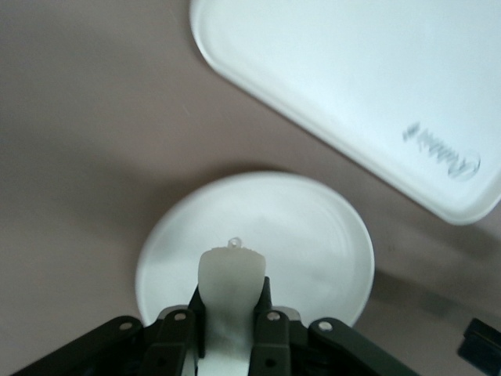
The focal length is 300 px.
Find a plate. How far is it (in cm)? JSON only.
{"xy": [287, 217], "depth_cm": 24.5}
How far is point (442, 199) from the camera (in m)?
0.273
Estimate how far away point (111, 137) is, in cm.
21.5
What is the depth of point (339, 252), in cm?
26.4
